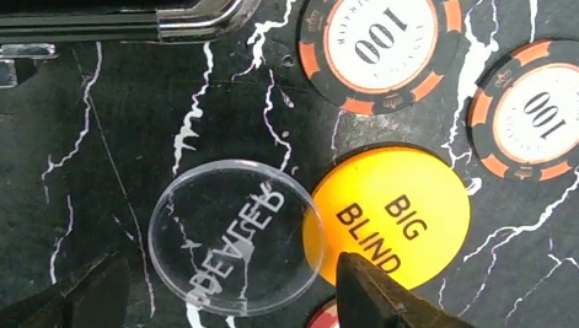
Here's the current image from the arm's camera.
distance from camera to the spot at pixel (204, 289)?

approx. 16.2 centimeters

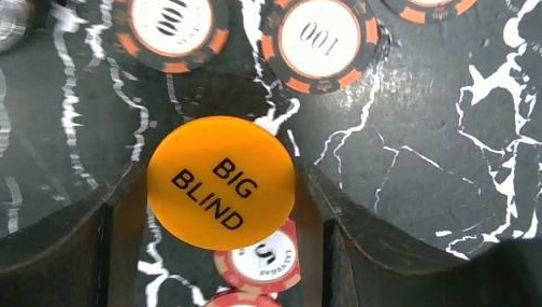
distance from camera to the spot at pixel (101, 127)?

approx. 17.3 centimeters

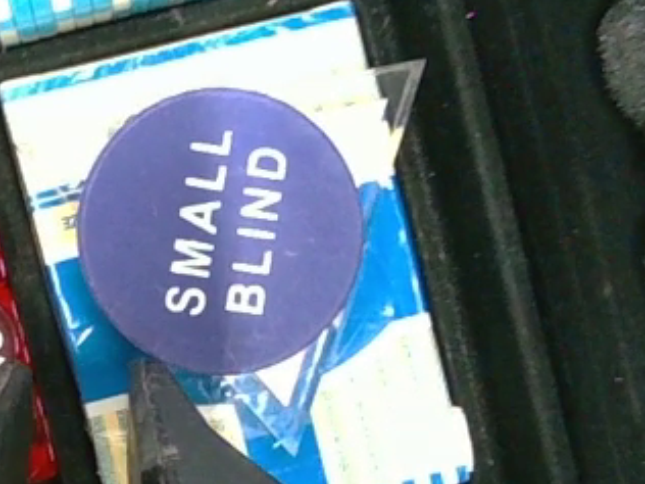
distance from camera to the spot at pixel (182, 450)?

approx. 9.8 centimeters

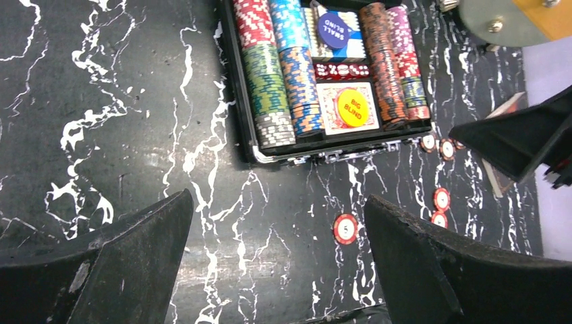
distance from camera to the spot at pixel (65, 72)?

approx. 26.4 centimeters

